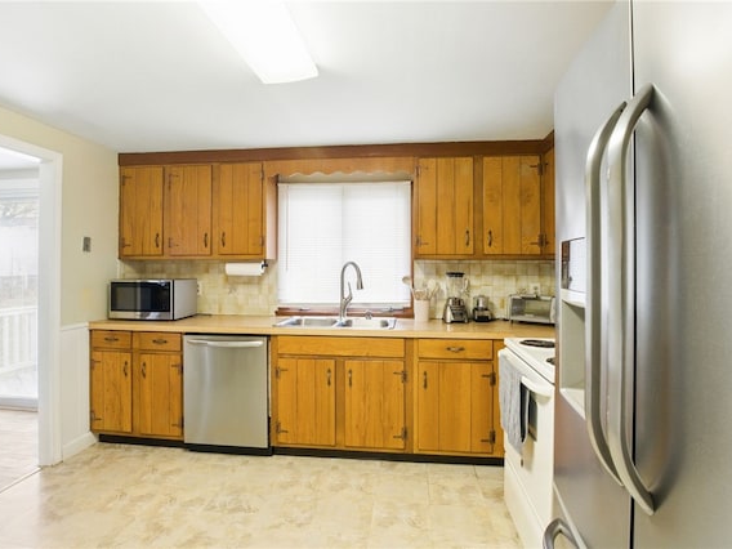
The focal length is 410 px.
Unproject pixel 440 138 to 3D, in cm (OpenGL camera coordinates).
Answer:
(55, 101, -306)

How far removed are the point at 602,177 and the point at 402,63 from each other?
5.11 ft

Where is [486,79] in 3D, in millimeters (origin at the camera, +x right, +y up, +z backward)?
(624, 1016, -2145)

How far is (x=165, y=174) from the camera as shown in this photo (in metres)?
3.38

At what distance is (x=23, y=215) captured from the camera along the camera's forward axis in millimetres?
4022

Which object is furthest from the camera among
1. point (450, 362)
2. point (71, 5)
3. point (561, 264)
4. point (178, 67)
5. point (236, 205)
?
point (236, 205)

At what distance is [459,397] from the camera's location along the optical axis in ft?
9.06

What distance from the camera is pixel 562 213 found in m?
0.97

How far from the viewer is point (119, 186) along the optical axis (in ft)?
11.2

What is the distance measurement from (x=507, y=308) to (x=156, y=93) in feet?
9.49

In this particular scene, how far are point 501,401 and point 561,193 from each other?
4.85ft

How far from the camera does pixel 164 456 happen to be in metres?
2.87

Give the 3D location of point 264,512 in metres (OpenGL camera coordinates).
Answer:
(-0.55, -1.30, -2.21)

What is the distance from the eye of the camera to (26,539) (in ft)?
6.39

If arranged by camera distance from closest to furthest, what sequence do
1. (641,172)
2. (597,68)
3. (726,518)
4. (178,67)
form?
1. (726,518)
2. (641,172)
3. (597,68)
4. (178,67)

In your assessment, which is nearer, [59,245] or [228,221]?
[59,245]

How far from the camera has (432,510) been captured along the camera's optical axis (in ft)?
7.38

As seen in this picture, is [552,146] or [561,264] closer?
[561,264]

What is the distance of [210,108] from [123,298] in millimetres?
1709

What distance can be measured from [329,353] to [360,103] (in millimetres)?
1645

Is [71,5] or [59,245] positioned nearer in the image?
[71,5]

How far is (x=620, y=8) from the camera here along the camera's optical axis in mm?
684

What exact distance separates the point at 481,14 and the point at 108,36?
157 cm
